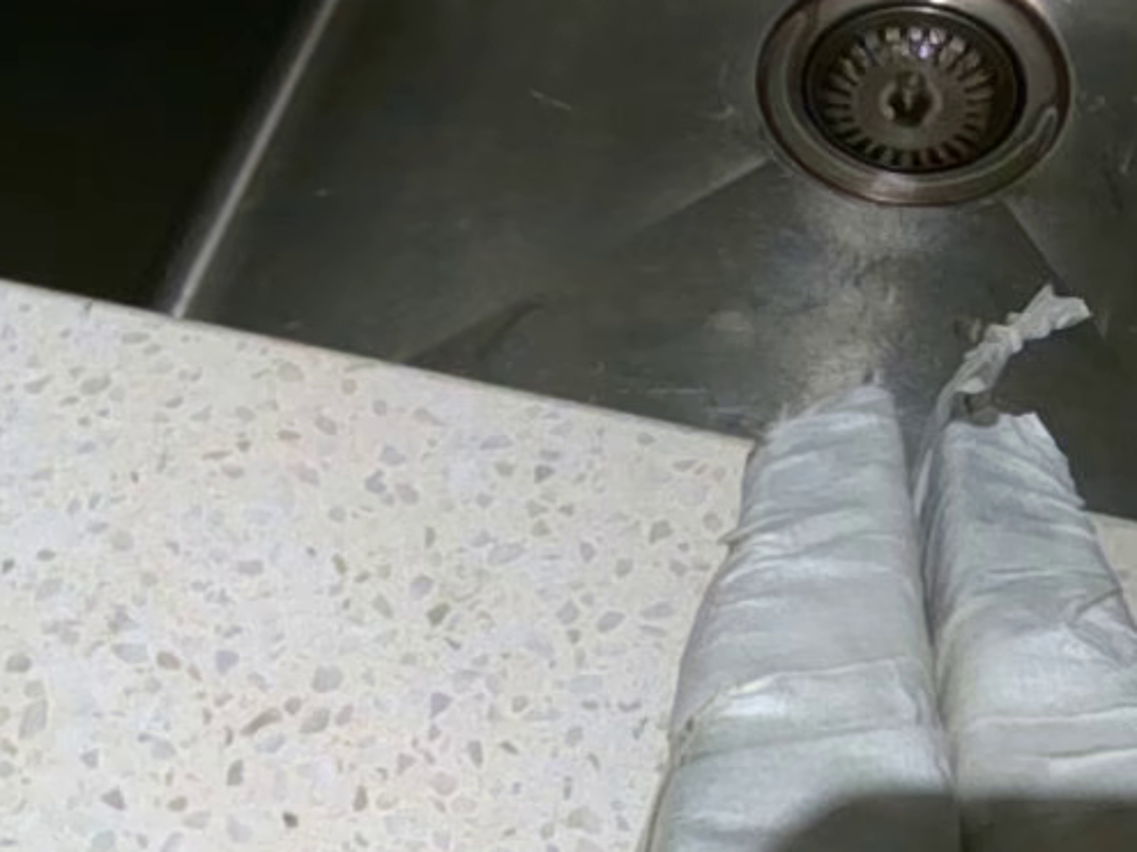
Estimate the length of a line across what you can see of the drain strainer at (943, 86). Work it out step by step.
Real size ≈ 11.8 cm
Edge pixels: (760, 86), (1064, 86)
Size in pixels = 1064 − 760 = 304 px
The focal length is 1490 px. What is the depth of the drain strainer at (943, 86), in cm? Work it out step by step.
Distance from the camera = focal length × real size / size in pixels = 1490 × 11.8 / 304 = 57.8 cm
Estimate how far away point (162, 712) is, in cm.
23.1
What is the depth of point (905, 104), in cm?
57.2
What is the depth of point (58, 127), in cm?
45.1
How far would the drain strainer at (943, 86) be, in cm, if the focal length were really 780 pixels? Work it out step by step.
Distance from the camera = focal length × real size / size in pixels = 780 × 11.8 / 304 = 30.3 cm
